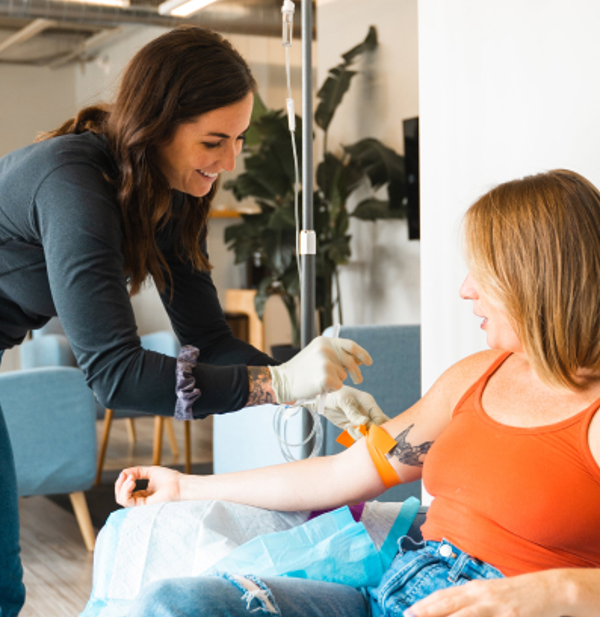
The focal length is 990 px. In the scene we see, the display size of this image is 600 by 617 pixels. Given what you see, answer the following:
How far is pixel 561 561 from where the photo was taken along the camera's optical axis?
4.02ft

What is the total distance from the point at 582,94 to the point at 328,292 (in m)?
3.59

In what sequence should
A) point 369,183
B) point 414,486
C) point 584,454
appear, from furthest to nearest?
1. point 369,183
2. point 414,486
3. point 584,454

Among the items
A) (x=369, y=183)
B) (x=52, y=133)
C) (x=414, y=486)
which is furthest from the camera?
(x=369, y=183)

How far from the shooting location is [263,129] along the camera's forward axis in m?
5.10

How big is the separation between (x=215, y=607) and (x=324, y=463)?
1.50 feet

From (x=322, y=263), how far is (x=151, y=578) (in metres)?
3.70

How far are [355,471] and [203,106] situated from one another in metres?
0.61

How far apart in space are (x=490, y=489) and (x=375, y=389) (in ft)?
5.95

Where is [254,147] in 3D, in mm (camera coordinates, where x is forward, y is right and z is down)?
(5342, -244, -864)

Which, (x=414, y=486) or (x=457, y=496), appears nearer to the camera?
(x=457, y=496)

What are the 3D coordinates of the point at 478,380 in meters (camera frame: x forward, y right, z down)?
(1.46, 0.26, 0.11)

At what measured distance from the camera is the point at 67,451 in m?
3.32

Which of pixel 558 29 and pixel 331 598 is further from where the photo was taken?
pixel 558 29

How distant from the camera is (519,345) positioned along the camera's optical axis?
1365mm

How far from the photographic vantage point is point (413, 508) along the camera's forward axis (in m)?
1.56

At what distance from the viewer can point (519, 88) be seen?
5.77ft

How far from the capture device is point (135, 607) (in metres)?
1.16

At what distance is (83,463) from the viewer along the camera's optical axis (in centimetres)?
337

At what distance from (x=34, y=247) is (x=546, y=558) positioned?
2.70 ft

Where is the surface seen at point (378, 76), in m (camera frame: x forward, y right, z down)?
(5.16, 0.41, -1.20)

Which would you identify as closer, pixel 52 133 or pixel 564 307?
pixel 564 307

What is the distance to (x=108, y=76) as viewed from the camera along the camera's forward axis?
8982 millimetres
